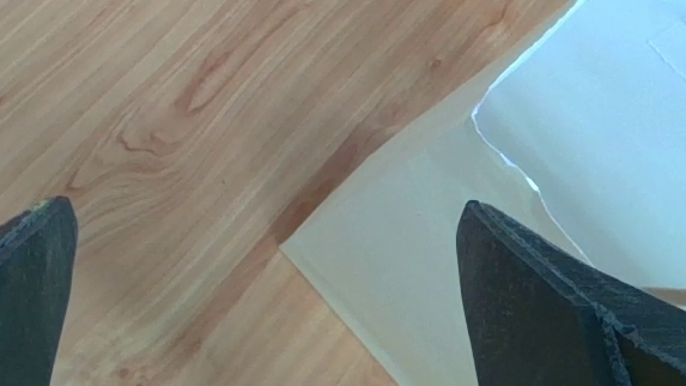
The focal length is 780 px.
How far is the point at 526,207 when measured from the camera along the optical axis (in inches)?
8.93

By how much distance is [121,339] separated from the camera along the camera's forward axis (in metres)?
0.437

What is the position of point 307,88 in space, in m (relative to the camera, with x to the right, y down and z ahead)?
(-0.024, -0.068, 0.496)

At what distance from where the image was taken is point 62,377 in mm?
425

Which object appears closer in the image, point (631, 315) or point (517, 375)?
point (631, 315)

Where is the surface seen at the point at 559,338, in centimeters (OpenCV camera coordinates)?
(2.7, 1.8, 10.3)

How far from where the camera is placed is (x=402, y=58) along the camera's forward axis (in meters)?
0.518

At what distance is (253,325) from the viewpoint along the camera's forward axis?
0.459 m

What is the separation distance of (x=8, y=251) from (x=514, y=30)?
0.482 meters

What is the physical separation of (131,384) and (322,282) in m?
0.122

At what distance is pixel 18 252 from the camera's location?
0.375 ft

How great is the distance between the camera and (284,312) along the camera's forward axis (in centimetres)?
46.5

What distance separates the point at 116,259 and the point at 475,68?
0.268 meters

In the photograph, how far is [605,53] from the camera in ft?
0.960

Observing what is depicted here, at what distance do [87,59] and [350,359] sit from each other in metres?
0.240

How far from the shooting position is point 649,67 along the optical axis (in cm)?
29.5

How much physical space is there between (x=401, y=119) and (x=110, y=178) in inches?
7.42

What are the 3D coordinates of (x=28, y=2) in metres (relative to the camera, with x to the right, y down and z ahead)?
(-0.195, -0.117, 0.458)

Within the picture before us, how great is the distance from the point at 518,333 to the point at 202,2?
0.413 metres
